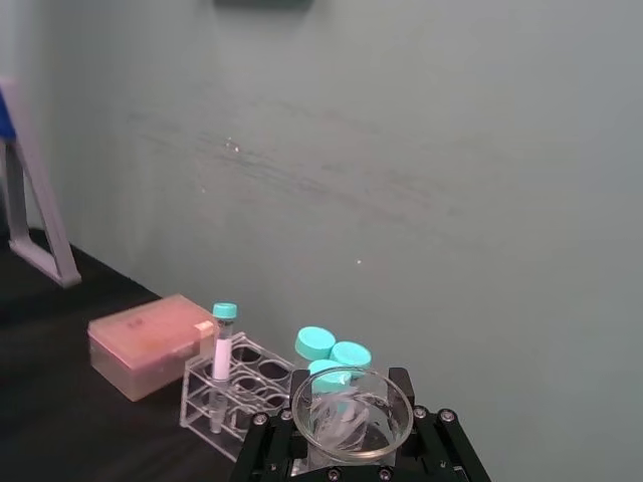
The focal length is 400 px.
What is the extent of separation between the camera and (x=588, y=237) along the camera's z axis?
21.14 inches

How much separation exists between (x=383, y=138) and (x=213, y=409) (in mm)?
483

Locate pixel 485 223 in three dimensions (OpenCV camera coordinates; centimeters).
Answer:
(25.1, -2.8, 60.1)

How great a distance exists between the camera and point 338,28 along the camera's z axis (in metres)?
0.658

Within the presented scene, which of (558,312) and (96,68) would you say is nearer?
(558,312)

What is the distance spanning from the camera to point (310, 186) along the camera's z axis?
74.8 centimetres

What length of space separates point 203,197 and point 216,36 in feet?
1.107

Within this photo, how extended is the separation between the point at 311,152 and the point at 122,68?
0.590 metres

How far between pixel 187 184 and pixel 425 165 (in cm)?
56.4

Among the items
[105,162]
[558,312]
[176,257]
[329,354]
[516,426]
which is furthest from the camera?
[105,162]

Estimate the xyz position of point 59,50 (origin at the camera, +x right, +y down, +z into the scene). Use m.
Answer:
(-0.726, -0.533, 1.090)

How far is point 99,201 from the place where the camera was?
3.743ft

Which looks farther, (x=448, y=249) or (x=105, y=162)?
(x=105, y=162)

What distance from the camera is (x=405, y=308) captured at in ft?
2.285

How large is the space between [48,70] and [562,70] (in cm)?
130.0

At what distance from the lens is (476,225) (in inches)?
23.91

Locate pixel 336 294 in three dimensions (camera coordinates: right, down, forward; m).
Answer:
(0.029, 0.102, 0.766)

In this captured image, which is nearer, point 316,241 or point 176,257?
point 316,241

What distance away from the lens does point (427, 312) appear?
67.7 centimetres

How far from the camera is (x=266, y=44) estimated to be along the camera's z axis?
736 millimetres

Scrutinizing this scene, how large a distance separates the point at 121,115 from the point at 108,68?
4.77 inches

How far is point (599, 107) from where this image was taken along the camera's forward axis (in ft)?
1.643

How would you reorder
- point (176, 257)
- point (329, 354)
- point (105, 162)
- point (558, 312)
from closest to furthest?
1. point (329, 354)
2. point (558, 312)
3. point (176, 257)
4. point (105, 162)
